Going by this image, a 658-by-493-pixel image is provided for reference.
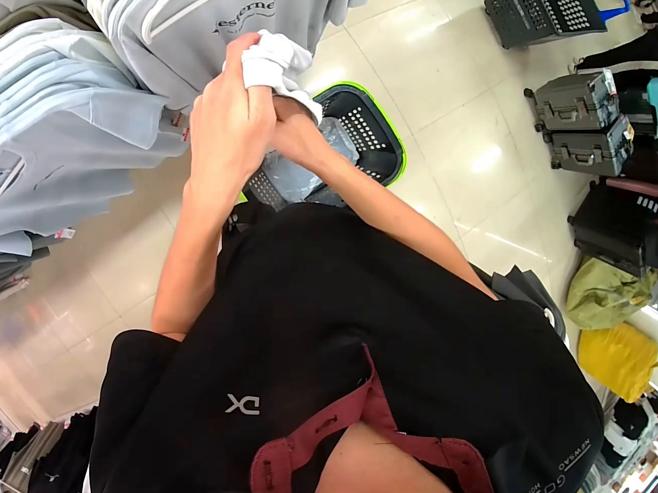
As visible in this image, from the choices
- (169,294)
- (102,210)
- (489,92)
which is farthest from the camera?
(489,92)

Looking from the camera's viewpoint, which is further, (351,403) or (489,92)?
(489,92)

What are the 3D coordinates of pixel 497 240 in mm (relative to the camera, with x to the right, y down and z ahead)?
(1116, -24, 1843)

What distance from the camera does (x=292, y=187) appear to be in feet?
4.711

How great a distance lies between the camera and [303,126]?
349 mm

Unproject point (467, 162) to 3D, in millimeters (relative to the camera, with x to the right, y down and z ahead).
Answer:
(828, -475, 1655)

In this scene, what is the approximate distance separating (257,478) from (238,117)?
23.6 cm

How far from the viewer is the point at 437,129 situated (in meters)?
1.541

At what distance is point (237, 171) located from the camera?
0.760ft

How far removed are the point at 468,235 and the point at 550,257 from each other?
109.9 centimetres

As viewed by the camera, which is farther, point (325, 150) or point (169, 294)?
point (325, 150)

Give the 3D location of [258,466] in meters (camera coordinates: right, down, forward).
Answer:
(-0.031, 0.115, 0.130)

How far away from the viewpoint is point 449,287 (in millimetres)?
313

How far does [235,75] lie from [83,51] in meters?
0.403

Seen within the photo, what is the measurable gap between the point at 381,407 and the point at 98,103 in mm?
539

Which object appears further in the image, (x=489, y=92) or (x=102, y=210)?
(x=489, y=92)

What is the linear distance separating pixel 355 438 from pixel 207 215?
0.208 metres

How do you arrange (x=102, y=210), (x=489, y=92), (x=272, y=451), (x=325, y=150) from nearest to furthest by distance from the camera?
(x=272, y=451), (x=325, y=150), (x=102, y=210), (x=489, y=92)

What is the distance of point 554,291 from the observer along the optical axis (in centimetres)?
221.9

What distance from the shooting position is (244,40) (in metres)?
0.214

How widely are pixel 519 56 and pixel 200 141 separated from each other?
7.889ft

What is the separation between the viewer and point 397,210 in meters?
0.377

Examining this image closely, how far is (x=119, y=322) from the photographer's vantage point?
4.936 ft
